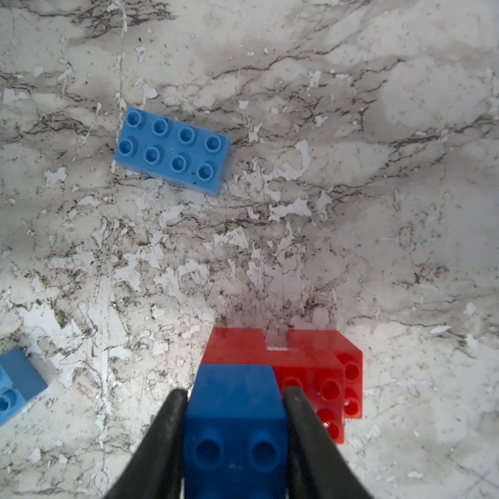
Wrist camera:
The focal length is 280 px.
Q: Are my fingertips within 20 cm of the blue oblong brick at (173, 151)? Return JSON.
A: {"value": true}
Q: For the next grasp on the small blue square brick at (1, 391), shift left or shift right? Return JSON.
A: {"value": "left"}
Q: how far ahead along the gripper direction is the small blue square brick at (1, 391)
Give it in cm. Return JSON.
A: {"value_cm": 5}
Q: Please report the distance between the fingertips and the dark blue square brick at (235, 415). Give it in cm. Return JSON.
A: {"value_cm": 2}
